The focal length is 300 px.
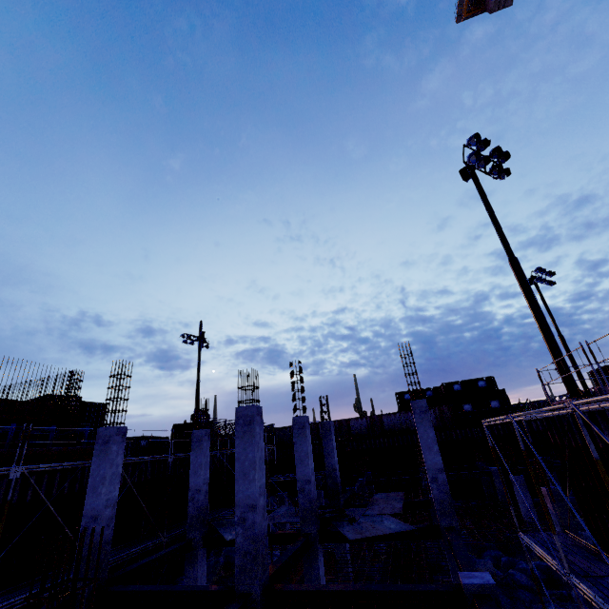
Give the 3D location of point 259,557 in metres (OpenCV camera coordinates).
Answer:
(-1.08, 6.05, 7.30)

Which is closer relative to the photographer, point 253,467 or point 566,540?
point 253,467

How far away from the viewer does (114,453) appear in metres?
9.72

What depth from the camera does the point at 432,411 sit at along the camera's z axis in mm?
35688

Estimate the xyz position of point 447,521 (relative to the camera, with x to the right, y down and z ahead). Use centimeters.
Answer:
(487, 740, 1036)

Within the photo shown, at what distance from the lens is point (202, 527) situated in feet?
42.0

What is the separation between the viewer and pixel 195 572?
1204 cm

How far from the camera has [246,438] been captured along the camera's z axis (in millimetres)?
8414

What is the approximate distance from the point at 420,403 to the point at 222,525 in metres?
10.7

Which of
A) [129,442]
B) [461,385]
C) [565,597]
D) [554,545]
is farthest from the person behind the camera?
[461,385]

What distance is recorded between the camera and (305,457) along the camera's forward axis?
491 inches

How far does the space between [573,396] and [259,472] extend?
10.5 m

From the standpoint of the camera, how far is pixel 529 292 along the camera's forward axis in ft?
38.9

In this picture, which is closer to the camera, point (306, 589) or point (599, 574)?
point (306, 589)

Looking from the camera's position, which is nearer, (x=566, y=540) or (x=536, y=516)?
(x=566, y=540)

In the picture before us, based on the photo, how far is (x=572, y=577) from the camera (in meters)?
7.71

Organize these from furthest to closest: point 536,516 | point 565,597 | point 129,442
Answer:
point 129,442, point 536,516, point 565,597

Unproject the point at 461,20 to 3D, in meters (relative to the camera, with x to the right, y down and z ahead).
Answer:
(20.46, -36.90, 39.56)

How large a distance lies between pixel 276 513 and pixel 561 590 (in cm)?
1334

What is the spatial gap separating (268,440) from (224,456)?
11345 millimetres

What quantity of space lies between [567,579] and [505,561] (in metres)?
10.9

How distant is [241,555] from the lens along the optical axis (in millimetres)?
7375

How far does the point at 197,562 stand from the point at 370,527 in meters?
7.10
